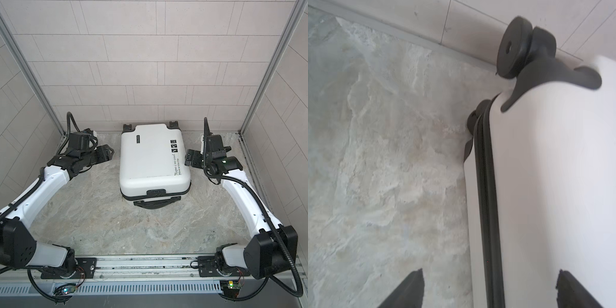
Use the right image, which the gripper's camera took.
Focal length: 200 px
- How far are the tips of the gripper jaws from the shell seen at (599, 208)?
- 10.0 centimetres
